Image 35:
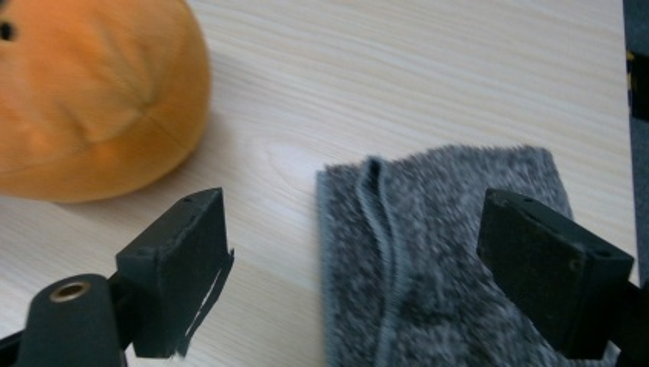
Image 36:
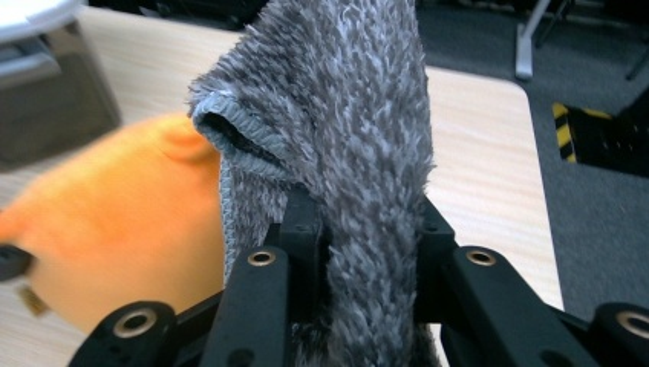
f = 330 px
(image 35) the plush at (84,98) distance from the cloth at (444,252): 162 millimetres
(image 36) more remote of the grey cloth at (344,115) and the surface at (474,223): the surface at (474,223)
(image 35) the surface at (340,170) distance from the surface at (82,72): 120 millimetres
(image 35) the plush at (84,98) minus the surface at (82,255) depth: -40 millimetres
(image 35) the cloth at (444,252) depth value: 150 millimetres
